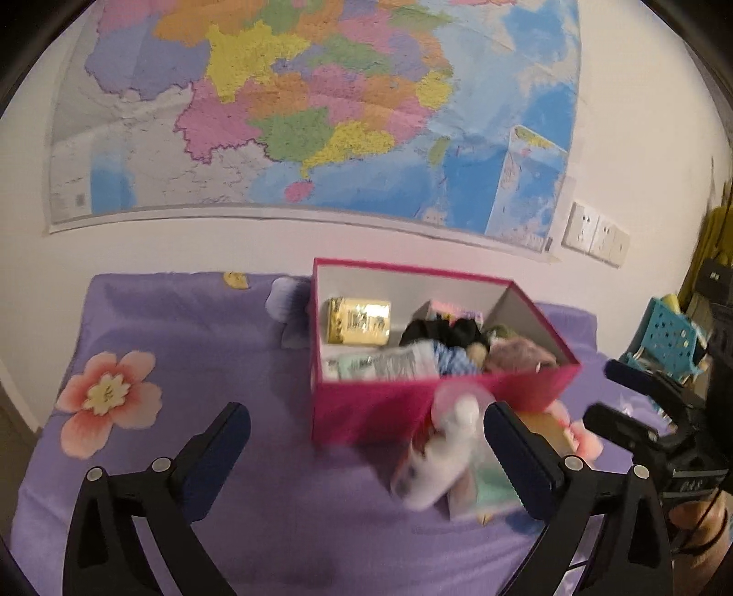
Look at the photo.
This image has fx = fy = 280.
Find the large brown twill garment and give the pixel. no large brown twill garment in view
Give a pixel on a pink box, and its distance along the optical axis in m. (380, 413), 0.237 metres
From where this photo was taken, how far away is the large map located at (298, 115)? 0.263 metres
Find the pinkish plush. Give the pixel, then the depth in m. (518, 355), 0.287 metres
